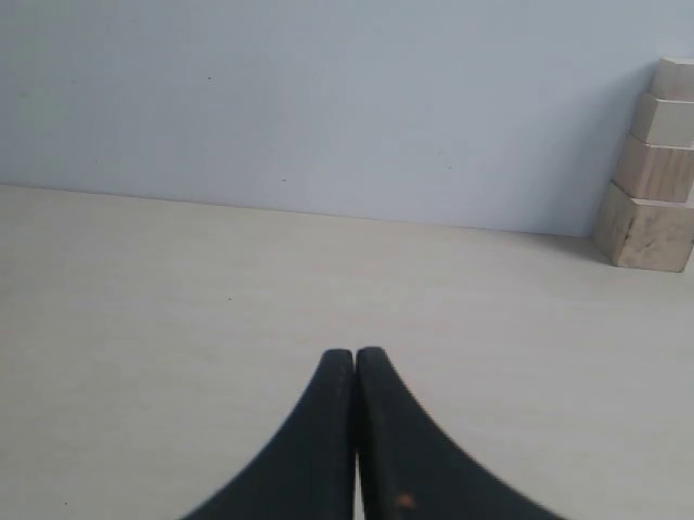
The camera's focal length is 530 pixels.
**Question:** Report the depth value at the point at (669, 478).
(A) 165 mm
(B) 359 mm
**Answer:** B

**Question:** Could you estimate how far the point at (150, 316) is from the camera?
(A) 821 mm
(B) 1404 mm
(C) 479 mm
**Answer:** C

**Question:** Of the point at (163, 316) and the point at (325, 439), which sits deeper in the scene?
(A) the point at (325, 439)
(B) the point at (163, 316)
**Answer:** B

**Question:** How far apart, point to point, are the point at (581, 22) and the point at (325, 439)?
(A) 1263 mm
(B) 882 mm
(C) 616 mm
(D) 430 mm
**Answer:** C

